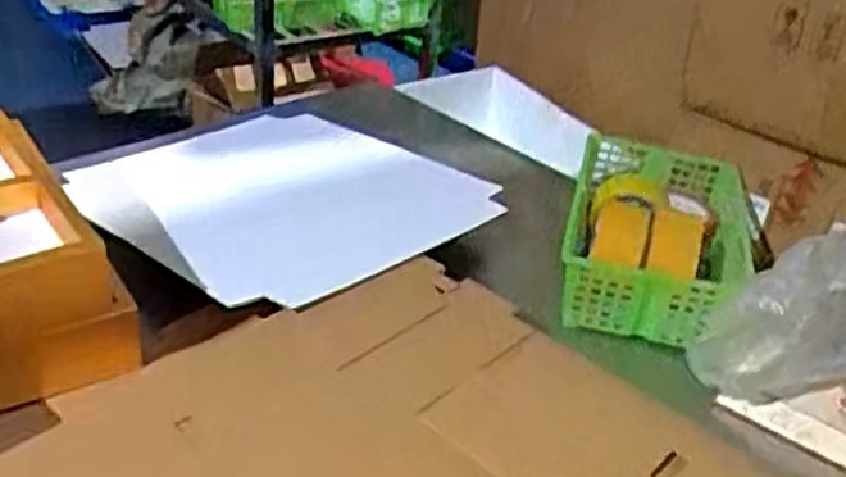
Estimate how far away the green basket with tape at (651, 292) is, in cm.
108.3
